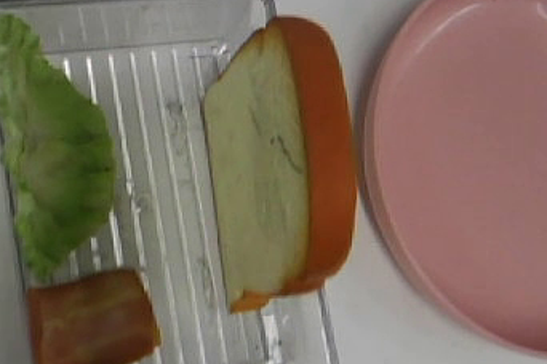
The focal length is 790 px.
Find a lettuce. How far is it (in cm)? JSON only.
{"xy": [58, 146], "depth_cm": 37.6}
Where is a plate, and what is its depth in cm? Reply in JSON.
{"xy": [535, 117], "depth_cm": 44.4}
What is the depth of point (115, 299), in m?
0.378
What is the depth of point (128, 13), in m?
0.365
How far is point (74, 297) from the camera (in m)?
0.372
